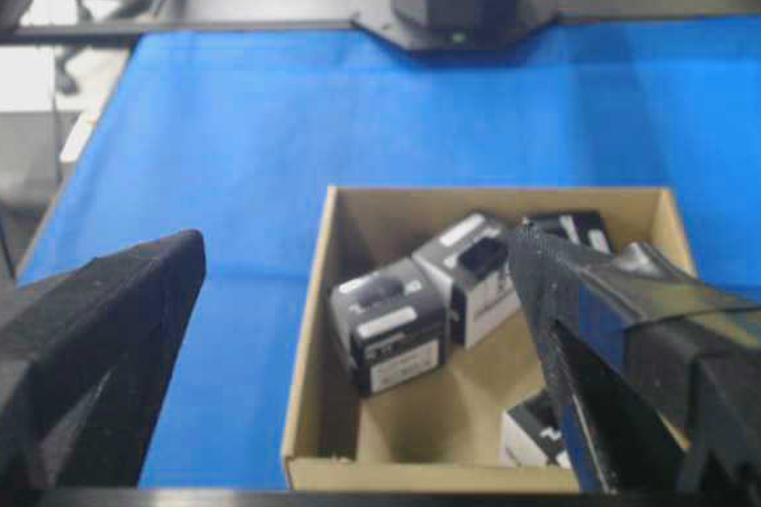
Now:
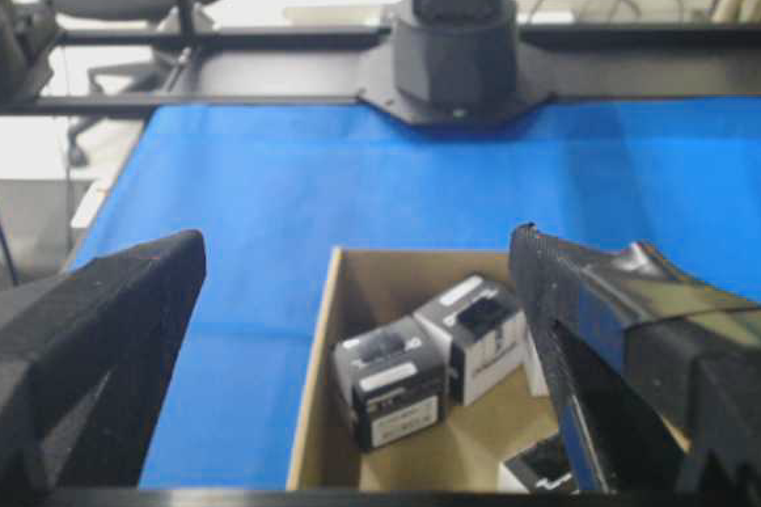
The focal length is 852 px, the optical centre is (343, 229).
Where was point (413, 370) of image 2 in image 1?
[412, 315]
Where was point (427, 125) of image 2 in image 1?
[426, 50]
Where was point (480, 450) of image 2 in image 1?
[482, 395]
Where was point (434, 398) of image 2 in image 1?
[434, 343]
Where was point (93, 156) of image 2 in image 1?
[83, 83]
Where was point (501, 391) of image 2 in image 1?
[503, 332]
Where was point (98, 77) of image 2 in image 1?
[86, 0]
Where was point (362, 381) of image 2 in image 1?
[360, 328]
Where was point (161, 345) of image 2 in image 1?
on the gripper
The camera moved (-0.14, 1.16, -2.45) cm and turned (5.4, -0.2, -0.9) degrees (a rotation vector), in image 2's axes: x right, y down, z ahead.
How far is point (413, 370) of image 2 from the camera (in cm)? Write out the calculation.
Match in image 1: (412, 315)
Lens distortion: small
Corrected for the turn = (412, 315) rotated by (-5.4, 0.2, 0.9) degrees = (414, 398)
Shift in y = 398 − 370 = 28 px
Pixels from centre = 398 − 229 = 169 px
Depth = (focal length × move down − pixels from centre × move ahead) / shift = (852 × 1.16 − 169 × (-2.45)) / 28 = (988.32 − (-414.05)) / 28 = 1402.37 / 28 = 50.1 cm
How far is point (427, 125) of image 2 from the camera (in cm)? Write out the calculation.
Match in image 1: (426, 50)
Lens distortion: small
Corrected for the turn = (426, 50) rotated by (-5.4, 0.2, 0.9) degrees = (430, 134)
Shift in y = 134 − 125 = 9 px, too small to triangulate
Estimated depth ≈ 80.1 cm
